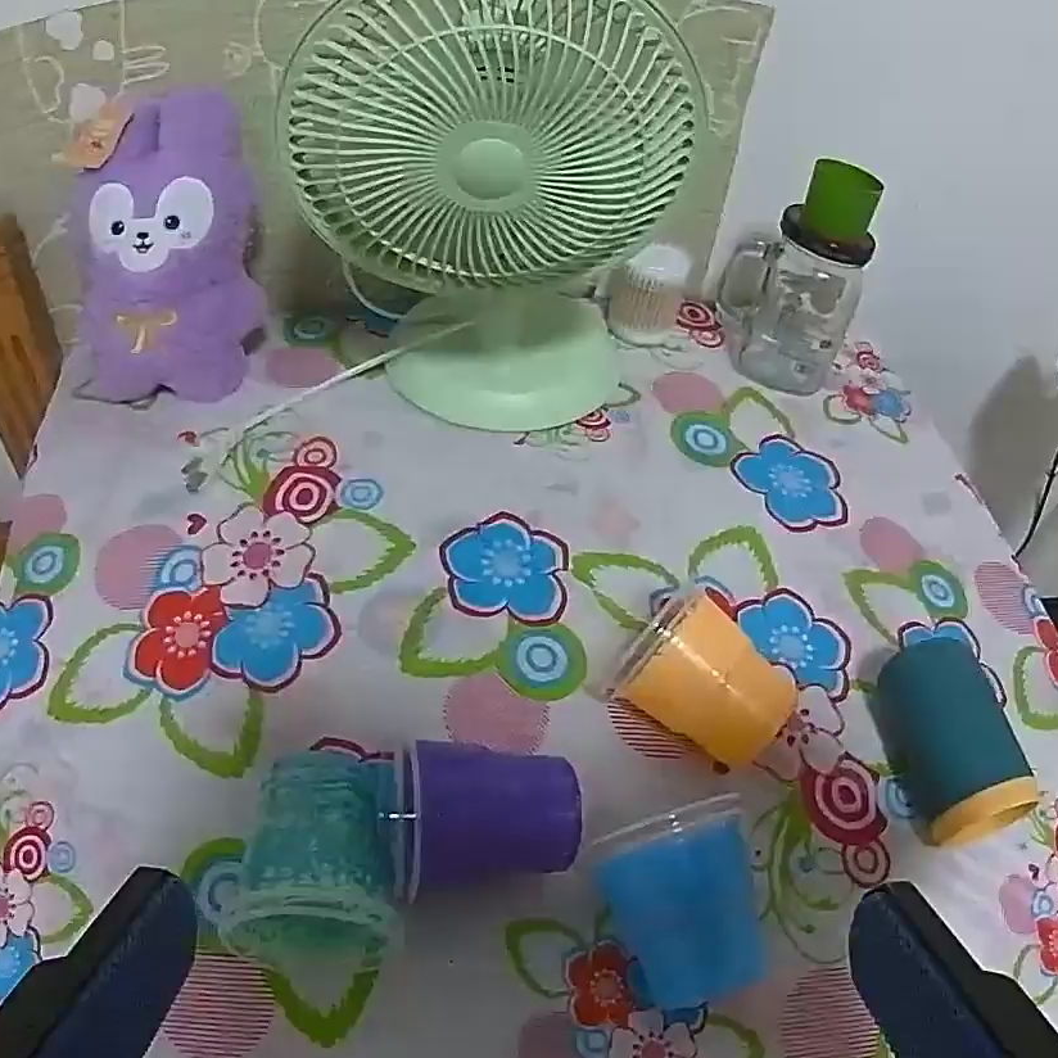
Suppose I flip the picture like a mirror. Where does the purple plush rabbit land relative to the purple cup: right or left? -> right
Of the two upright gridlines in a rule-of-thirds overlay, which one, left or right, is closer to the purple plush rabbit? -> left
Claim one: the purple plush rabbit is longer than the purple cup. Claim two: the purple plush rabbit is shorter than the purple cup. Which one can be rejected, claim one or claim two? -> claim two
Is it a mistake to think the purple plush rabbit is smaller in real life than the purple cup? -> yes
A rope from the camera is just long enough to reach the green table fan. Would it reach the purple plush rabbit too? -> no
